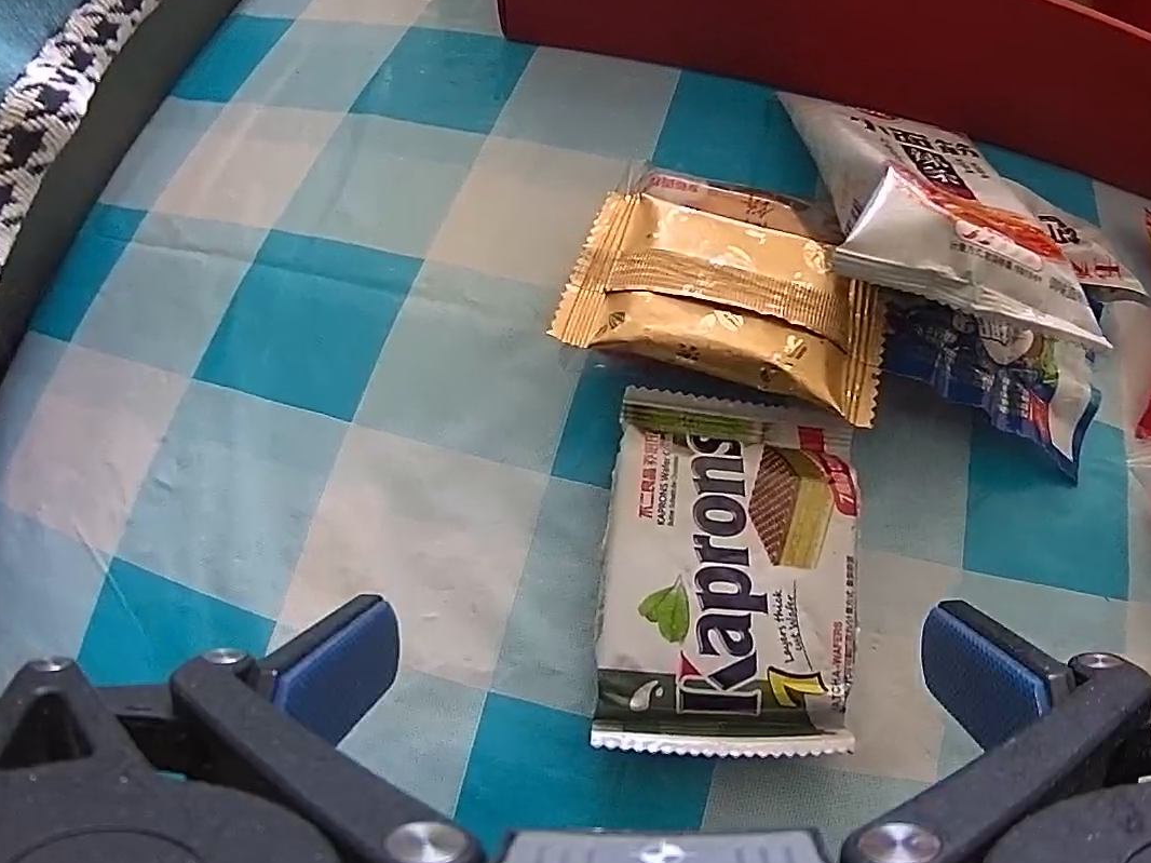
If the gold foil snack packet @ (698, 274) is pushed straight away from the white packet @ (932, 221), which way does the gold foil snack packet @ (698, 274) slide in the image, right or left?
left

If the blue-and-white checked cloth @ (289, 382) were slid straight up to the top edge of the photo, would it still be in the left half?
yes

If the gold foil snack packet @ (698, 274) tows the white packet @ (932, 221) behind it, which way is the pair heading in the image, right or left?
left

